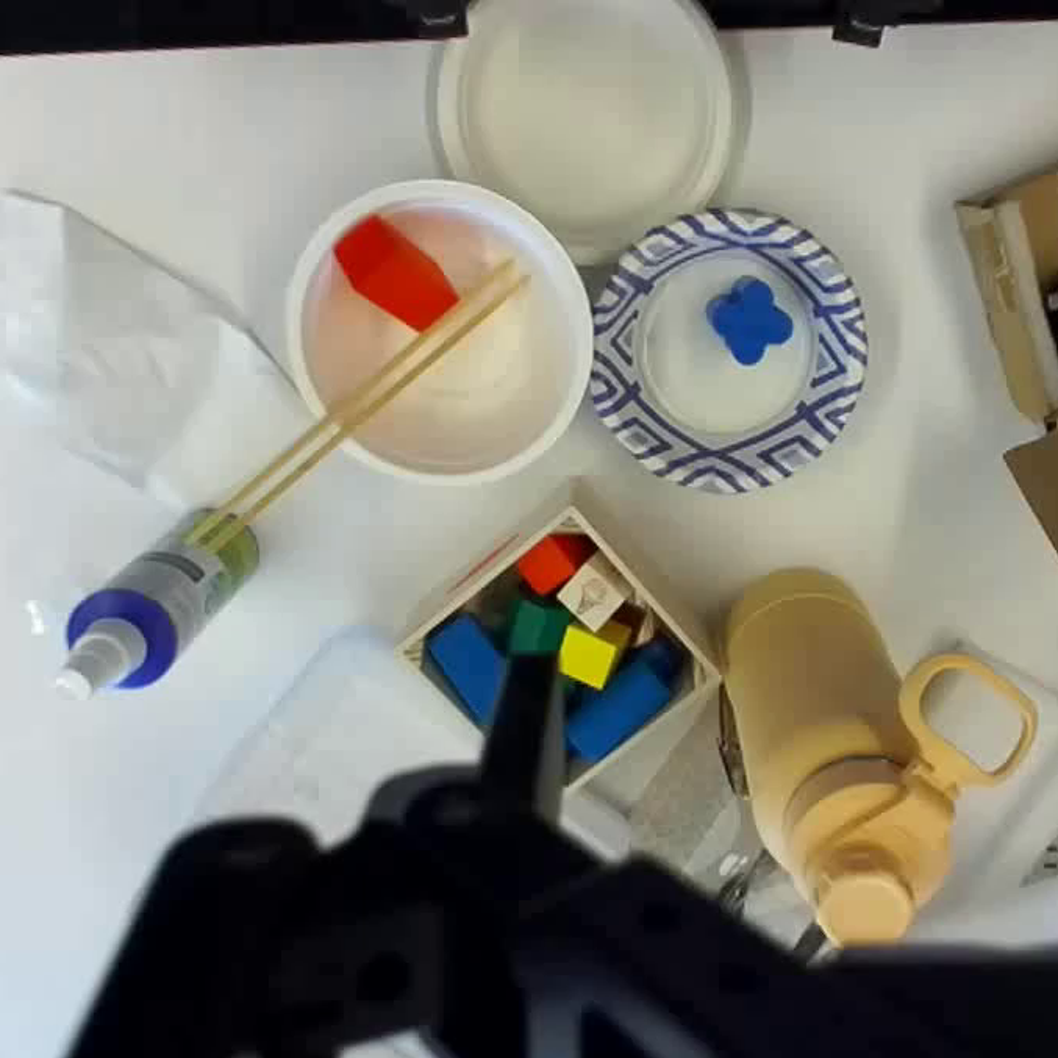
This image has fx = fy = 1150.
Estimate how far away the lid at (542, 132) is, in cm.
58.5
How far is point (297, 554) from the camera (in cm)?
66.9
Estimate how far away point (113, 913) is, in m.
0.75
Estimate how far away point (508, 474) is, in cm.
61.8
